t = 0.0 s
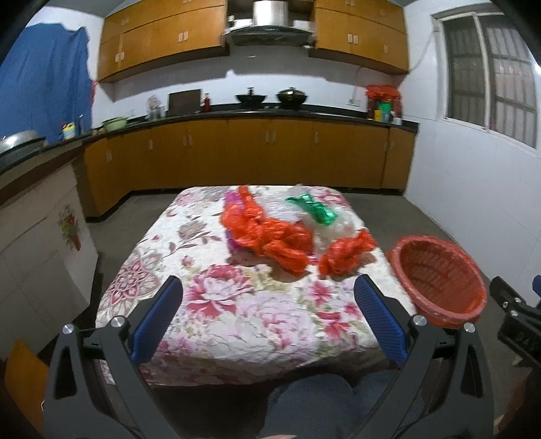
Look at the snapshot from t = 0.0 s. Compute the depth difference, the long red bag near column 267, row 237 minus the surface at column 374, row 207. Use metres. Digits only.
-1.4
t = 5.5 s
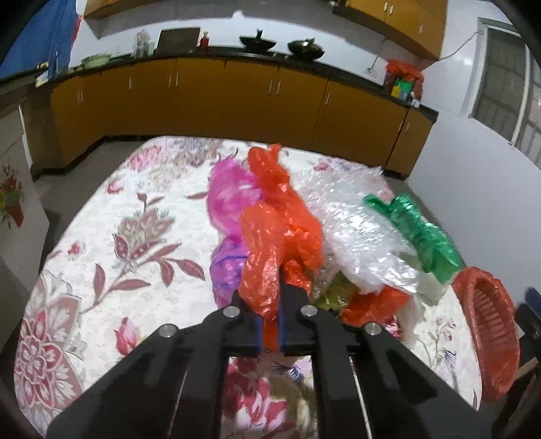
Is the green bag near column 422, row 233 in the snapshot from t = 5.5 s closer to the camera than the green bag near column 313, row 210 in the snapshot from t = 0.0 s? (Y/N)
Y
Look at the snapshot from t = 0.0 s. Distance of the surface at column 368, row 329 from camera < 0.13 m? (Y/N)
N
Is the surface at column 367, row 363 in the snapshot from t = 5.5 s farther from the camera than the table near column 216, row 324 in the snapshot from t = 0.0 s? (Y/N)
N
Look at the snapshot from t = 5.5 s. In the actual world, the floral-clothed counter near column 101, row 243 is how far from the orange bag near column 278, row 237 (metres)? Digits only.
0.2
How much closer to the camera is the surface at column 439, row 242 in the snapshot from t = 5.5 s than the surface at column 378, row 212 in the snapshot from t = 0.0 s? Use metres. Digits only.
1.5
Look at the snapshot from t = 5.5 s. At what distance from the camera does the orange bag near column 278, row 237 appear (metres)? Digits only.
0.1
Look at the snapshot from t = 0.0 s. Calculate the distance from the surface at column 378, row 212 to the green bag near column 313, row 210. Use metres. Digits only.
1.6
